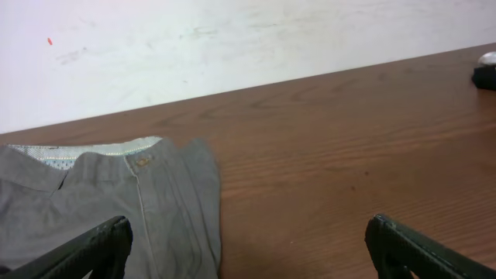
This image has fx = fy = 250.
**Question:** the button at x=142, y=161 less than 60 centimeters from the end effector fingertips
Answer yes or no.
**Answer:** yes

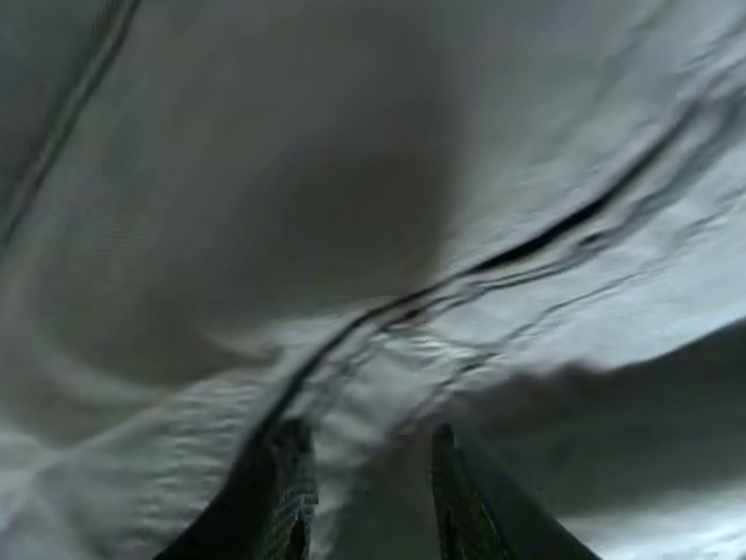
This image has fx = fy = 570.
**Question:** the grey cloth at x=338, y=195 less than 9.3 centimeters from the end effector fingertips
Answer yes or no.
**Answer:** yes

